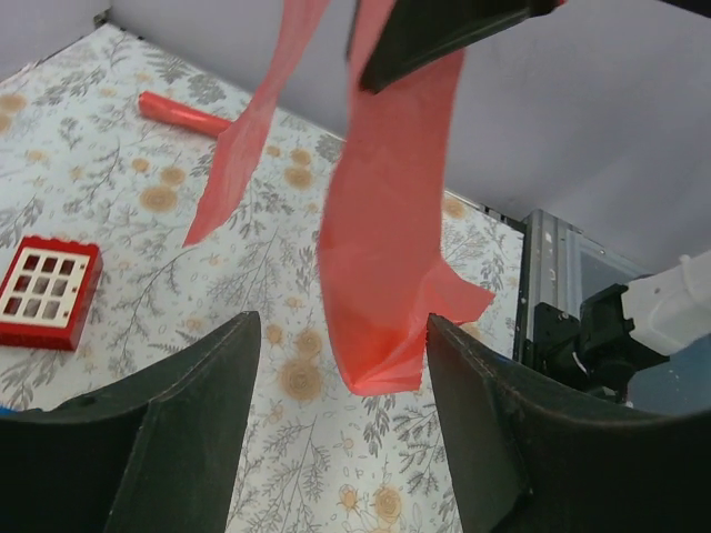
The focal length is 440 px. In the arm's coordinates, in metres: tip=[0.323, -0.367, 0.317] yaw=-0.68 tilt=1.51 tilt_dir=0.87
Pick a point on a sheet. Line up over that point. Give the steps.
Sheet: at (334, 460)
Where the gripper would land: (238, 481)
Offset right in the picture ≈ 0.087 m
Offset up in the picture ≈ 0.024 m
Picture right, in the arm's axes = (cos(yaw), sin(yaw)) = (cos(-0.68), sin(-0.68)) = (0.778, -0.629)
Picture up, in the arm's axes = (-sin(yaw), cos(yaw)) = (0.629, 0.778)
Move = offset right × picture right + offset up × picture up = 0.087 × (0.778, -0.629) + 0.024 × (0.629, 0.778) = (0.083, -0.036) m
New position = tip + move = (0.323, -0.367) + (0.083, -0.036) = (0.406, -0.403) m
Distance to move = √(0.083² + (-0.036)²) = 0.090 m
Lined up to begin with (within 0.02 m)? 0.090 ≥ 0.02, so no
